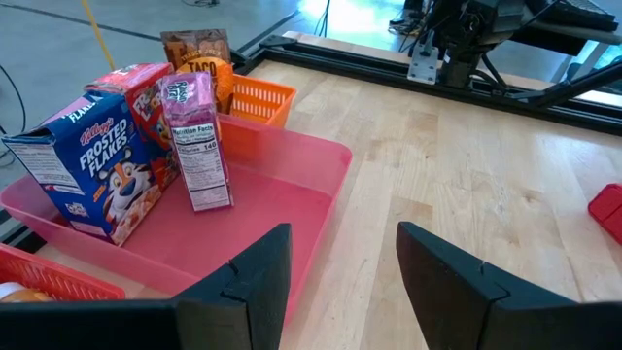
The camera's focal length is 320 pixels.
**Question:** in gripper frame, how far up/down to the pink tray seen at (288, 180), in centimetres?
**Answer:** down 7.6

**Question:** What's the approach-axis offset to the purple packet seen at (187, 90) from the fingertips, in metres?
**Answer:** 0.178

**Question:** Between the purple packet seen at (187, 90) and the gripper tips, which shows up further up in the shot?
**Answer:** the purple packet seen at (187, 90)

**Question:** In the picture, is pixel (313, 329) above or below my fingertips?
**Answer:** below

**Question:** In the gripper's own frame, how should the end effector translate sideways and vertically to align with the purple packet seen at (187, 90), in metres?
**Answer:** left 0.118, then up 0.034

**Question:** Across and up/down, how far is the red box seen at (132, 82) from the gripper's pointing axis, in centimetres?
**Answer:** left 17.0, then up 4.1

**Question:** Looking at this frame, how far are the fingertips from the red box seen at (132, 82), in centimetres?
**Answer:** 25.8

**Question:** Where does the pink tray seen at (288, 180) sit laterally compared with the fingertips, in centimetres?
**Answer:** left 4.1

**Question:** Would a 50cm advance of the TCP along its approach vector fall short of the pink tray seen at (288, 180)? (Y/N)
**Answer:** N

